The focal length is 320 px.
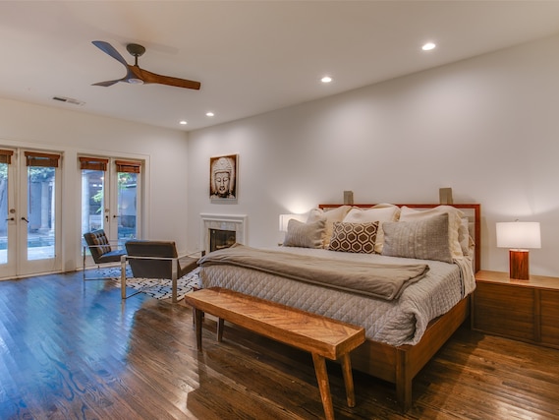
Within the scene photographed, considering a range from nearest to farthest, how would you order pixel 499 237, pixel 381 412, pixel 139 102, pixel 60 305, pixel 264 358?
1. pixel 381 412
2. pixel 264 358
3. pixel 499 237
4. pixel 60 305
5. pixel 139 102

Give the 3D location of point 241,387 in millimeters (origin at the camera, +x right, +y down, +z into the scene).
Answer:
(-251, 1163, 2099)

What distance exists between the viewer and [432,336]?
2.19 m

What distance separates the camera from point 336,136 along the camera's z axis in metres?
4.56

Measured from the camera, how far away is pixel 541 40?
9.91 ft

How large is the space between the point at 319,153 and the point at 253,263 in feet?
8.54

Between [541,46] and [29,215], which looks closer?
[541,46]

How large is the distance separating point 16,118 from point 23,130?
7.3 inches

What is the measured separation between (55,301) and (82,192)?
246cm

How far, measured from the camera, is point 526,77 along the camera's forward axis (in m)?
3.10

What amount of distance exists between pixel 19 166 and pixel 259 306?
507 cm

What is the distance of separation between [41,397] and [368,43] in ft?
12.5

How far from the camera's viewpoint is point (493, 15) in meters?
2.65

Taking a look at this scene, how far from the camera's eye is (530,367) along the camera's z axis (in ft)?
7.68

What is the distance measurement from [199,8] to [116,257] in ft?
12.4

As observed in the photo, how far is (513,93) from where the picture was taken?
124 inches

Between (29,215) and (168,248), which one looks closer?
(168,248)

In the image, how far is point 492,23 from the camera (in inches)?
109

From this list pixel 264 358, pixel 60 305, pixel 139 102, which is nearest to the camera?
pixel 264 358

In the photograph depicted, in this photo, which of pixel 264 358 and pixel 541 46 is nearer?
pixel 264 358

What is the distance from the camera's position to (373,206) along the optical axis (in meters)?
4.02

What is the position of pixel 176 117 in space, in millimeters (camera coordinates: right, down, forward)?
(-1902, -1706, 5909)

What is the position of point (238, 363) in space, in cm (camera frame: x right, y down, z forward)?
(-31, 116, 241)
